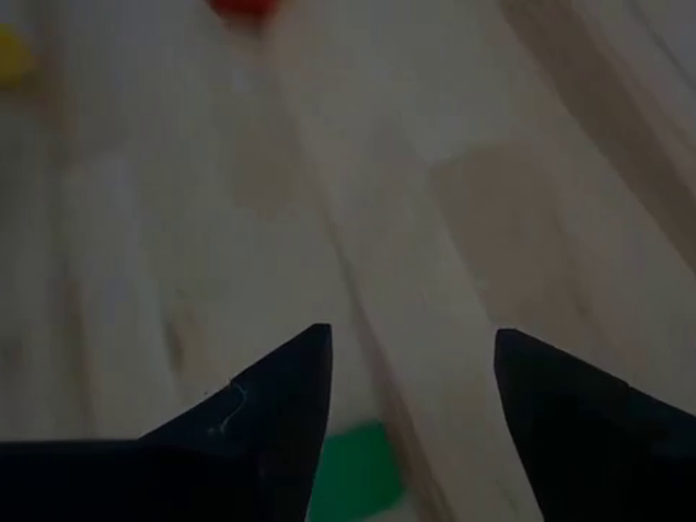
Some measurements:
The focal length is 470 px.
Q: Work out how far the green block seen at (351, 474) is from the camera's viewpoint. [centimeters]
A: 17.0 centimeters
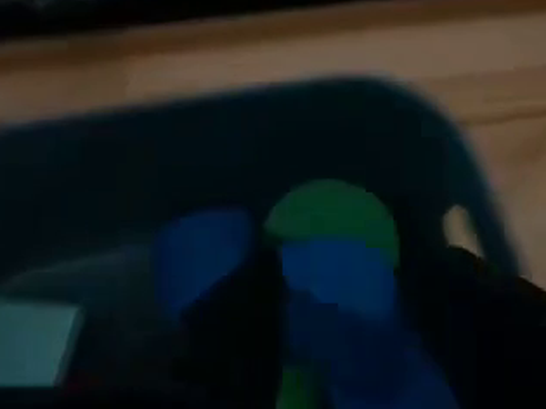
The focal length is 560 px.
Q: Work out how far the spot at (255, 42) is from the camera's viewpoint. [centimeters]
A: 22.1 centimeters
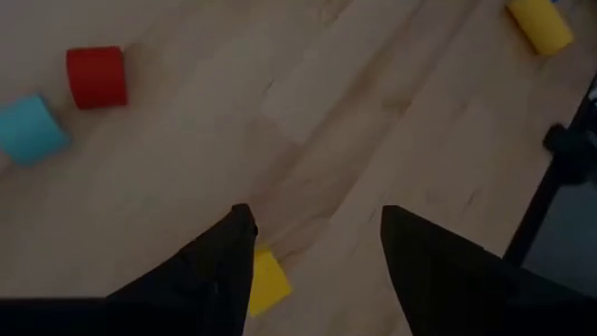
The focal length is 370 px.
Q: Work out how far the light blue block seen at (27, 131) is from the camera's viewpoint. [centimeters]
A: 20.2 centimeters
